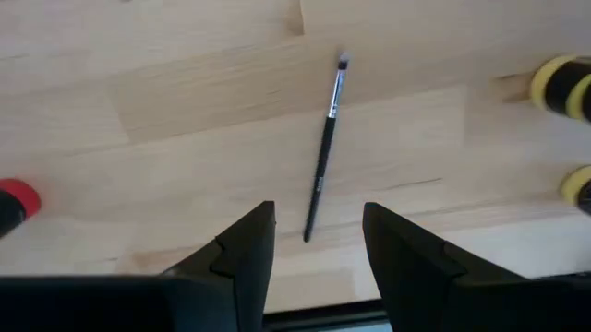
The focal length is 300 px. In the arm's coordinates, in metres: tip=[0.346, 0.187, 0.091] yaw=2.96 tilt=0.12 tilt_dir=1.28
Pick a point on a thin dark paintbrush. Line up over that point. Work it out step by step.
Thin dark paintbrush: at (323, 148)
Spot straight below the gripper: (312, 120)
Offset right in the image ≈ 0.008 m
Offset up in the image ≈ -0.021 m
Image right, in the arm's axes = (cos(yaw), sin(yaw)) = (cos(2.96), sin(2.96)) = (-0.984, 0.181)
Image up, in the arm's axes = (-sin(yaw), cos(yaw)) = (-0.181, -0.984)
Move = offset right * image right + offset up * image up = 0.008 * (-0.984, 0.181) + (-0.021) * (-0.181, -0.984) = (-0.004, 0.022) m
New position = tip + move = (0.346, 0.187) + (-0.004, 0.022) = (0.342, 0.209) m
Distance to move = sqrt((-0.004)^2 + 0.022^2) = 0.022 m
Lined up to begin with (within 0.02 m)? 0.022 >= 0.02, so no
